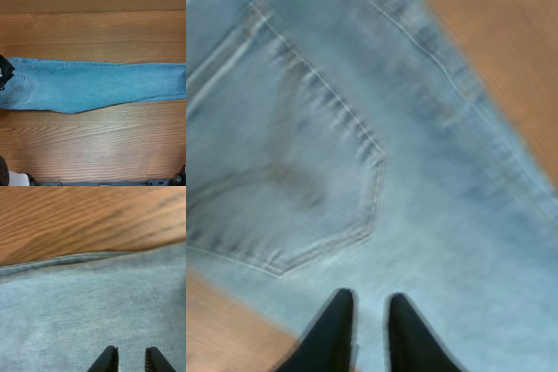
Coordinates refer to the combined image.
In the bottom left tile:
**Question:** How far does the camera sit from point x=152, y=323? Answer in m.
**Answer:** Approximately 0.187 meters.

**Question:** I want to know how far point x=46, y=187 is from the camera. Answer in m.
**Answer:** Around 0.210 meters.

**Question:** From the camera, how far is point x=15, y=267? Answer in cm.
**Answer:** About 27.6 centimeters from the camera.

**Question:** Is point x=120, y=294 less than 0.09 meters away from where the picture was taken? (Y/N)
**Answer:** N

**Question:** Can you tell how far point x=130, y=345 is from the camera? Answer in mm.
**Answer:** The camera is 212 millimeters from point x=130, y=345.

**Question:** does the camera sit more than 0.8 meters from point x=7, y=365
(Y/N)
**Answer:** N

